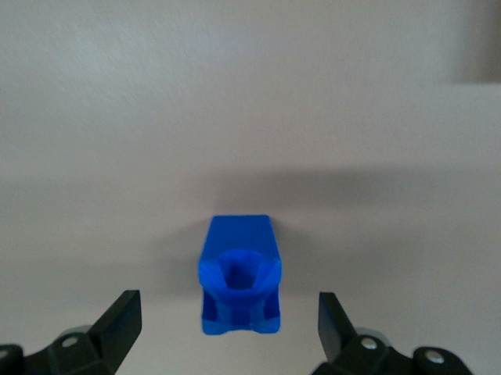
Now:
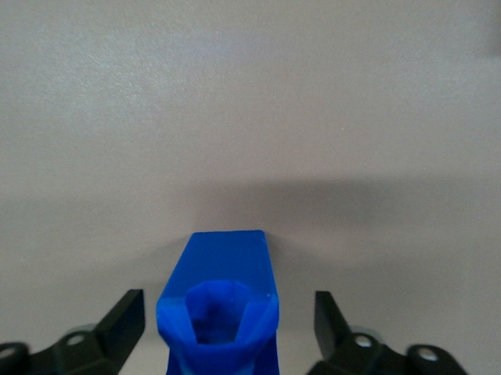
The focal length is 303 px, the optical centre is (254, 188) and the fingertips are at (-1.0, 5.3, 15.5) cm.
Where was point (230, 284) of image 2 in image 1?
[247, 252]
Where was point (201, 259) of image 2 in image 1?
[223, 235]
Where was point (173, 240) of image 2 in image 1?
[197, 221]
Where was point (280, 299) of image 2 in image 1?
[282, 264]
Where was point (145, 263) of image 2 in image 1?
[174, 239]
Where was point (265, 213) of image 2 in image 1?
[271, 199]
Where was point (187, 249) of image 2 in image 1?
[211, 228]
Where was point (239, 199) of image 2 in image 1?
[250, 189]
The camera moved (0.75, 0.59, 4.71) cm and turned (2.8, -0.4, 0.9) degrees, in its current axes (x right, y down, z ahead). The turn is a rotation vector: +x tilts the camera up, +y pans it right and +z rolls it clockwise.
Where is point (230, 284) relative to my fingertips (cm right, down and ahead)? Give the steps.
Same point in image 1: (247, 252)
Lens distortion: small
Corrected for the turn = (247, 252) rotated by (-2.8, 0.4, -0.9) degrees = (250, 268)
Parallax in x = 250 − 230 = 20 px
Pixels from centre = 250 − 254 = -4 px
Depth = (focal length × move right − pixels from centre × move ahead) / parallax = (303 × 0.75 − (-4) × 4.71) / 20 = (227.25 − (-18.84)) / 20 = 246.09 / 20 = 12.3 cm
Right of the camera = (x − centre x) × depth / focal length = (230 − 254) × 12.3 / 303 = -1.0 cm
Down from the camera = (y − centre y) × depth / focal length = (284 − 188) × 12.3 / 303 = 3.9 cm
Offset = (right, down, depth) − fingertips = (-1.0, 3.9, 12.3) − (-1.0, 5.3, 15.5) = (0.0, -1.4, -3.2) cm
Between the fingers? maybe
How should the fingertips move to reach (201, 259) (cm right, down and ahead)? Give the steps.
Same point in image 1: (223, 235)
Lens distortion: small
Corrected for the turn = (223, 235) rotated by (-2.8, 0.4, -0.9) degrees = (226, 251)
Parallax in x = 226 − 201 = 25 px
Pixels from centre = 226 − 254 = -28 px
Depth = (focal length × move right − pixels from centre × move ahead) / parallax = (303 × 0.75 − (-28) × 4.71) / 25 = (227.25 − (-131.88)) / 25 = 359.13 / 25 = 14.4 cm
Right of the camera = (x − centre x) × depth / focal length = (201 − 254) × 14.4 / 303 = -2.5 cm
Down from the camera = (y − centre y) × depth / focal length = (259 − 188) × 14.4 / 303 = 3.4 cm
Offset = (right, down, depth) − fingertips = (-2.5, 3.4, 14.4) − (-1.0, 5.3, 15.5) = (-1.5, -1.9, -1.1) cm
Between the fingers? no
